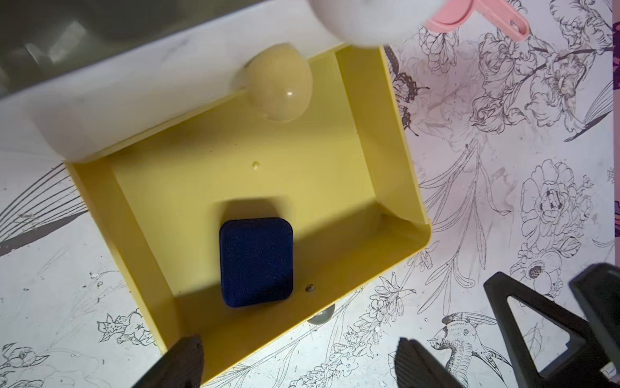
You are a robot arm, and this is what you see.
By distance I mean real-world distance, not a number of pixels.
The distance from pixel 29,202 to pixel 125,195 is 0.056 m.
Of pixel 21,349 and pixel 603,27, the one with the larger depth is pixel 603,27.
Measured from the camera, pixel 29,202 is 0.171 m away.
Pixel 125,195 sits 0.188 m from the camera.
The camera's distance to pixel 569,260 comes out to 0.377 m.
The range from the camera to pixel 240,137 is 0.215 m.
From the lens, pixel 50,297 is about 0.177 m away.
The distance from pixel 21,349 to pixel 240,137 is 0.203 m.
